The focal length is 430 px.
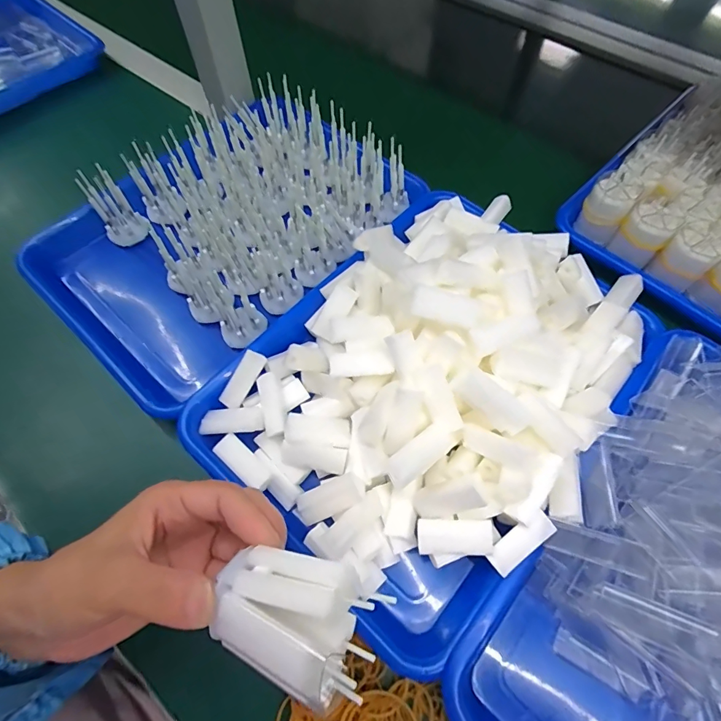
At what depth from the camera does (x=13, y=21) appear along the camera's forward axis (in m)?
0.62

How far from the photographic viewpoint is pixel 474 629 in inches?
10.10

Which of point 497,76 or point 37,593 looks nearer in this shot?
point 37,593

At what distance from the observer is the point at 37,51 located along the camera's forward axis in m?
0.57

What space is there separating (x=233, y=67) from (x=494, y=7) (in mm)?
749

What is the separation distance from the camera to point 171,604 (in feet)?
0.58

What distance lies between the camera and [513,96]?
4.138ft

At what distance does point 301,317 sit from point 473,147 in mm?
1351

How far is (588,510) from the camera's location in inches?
11.11

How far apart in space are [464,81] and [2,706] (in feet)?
5.16

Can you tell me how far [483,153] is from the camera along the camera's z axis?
1457 mm

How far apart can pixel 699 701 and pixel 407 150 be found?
1565mm

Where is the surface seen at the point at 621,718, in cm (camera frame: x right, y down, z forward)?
(16.0, 21.9, 26.1)

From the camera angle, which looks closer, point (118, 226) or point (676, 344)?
point (676, 344)

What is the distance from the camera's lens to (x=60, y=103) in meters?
0.55

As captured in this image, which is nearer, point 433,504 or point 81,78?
point 433,504

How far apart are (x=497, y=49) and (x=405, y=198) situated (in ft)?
3.43

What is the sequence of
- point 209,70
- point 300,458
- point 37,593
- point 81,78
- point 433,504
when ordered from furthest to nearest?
point 81,78 → point 209,70 → point 300,458 → point 433,504 → point 37,593

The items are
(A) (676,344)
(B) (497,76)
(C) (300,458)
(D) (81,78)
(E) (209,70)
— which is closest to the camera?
(C) (300,458)

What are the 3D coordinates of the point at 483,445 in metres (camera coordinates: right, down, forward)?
(0.078, 0.054, 0.271)

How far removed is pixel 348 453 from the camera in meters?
0.30

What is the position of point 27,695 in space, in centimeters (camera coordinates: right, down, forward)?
(-17.3, 17.4, 22.2)

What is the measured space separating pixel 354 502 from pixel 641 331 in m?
0.27
